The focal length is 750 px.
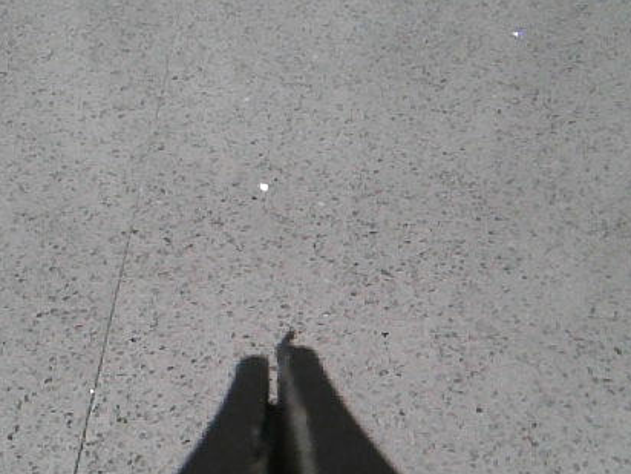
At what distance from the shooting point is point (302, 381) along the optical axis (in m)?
0.102

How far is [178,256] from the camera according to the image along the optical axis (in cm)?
35.1

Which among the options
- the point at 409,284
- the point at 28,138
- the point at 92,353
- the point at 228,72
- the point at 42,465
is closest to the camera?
the point at 42,465

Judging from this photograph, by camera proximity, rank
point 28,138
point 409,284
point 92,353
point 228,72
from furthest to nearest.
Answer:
point 228,72, point 28,138, point 409,284, point 92,353

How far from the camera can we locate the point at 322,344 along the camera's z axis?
1.055 ft

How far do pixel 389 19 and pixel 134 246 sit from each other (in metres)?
0.239

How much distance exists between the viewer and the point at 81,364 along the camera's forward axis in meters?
0.312

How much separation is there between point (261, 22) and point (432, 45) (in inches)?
4.36

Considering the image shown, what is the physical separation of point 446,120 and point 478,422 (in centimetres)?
18.2

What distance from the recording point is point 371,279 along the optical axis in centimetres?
34.5

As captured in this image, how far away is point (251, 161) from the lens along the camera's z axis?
395 mm

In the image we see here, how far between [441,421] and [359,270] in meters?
0.079

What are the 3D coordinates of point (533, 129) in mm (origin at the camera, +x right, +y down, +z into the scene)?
(118, -58, 417)

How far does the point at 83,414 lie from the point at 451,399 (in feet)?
0.476

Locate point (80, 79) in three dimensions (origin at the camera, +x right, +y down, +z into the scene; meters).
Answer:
(-0.140, -0.094, 0.440)

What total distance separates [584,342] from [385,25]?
24.8cm

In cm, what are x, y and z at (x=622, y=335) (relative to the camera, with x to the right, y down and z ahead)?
(12.8, 4.1, 33.0)

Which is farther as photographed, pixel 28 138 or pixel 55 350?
pixel 28 138

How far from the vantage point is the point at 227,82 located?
0.441 m

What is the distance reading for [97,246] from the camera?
0.354 meters

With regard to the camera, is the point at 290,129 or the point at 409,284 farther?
the point at 290,129

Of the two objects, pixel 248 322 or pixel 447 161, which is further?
pixel 447 161

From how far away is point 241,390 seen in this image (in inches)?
3.93
